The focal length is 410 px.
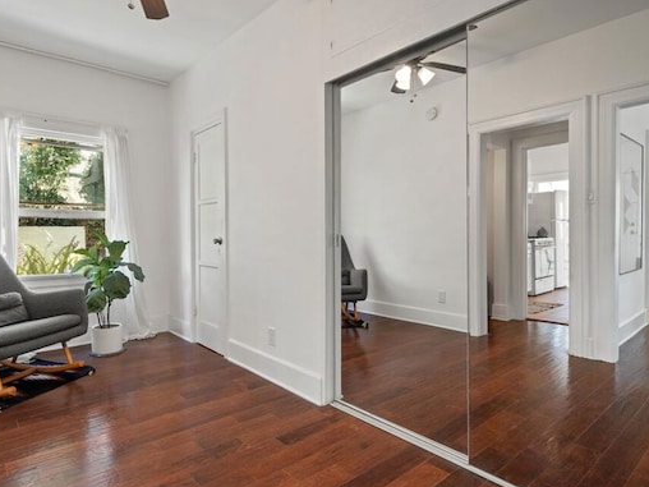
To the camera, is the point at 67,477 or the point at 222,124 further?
the point at 222,124

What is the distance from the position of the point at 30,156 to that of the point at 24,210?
19.7 inches

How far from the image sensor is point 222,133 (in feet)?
11.4

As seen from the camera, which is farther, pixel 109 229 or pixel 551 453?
pixel 109 229

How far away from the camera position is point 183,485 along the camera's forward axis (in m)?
1.68

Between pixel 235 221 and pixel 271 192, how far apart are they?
551 millimetres

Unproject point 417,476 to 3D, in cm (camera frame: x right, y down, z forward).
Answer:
(39, 100, 175)

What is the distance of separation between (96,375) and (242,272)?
52.2 inches

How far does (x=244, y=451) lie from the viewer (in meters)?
1.94

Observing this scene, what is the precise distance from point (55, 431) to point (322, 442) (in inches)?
56.7

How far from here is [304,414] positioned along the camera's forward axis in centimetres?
235

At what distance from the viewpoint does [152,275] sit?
4.33 meters

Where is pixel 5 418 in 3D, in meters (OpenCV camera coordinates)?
(-1.84, 1.01, 2.30)

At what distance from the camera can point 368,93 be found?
8.34 feet

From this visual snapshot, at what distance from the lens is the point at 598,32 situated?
1.64m

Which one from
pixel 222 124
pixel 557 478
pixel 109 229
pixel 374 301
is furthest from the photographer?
pixel 109 229

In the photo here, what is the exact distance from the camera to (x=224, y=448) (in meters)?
1.97

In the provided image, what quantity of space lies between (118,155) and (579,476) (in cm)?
429

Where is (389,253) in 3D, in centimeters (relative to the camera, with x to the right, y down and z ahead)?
(42, 7, 271)

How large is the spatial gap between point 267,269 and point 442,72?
1688mm

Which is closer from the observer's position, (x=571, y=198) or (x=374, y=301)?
(x=571, y=198)

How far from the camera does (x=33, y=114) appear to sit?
143 inches

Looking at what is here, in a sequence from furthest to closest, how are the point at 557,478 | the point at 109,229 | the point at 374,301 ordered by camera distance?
1. the point at 109,229
2. the point at 374,301
3. the point at 557,478
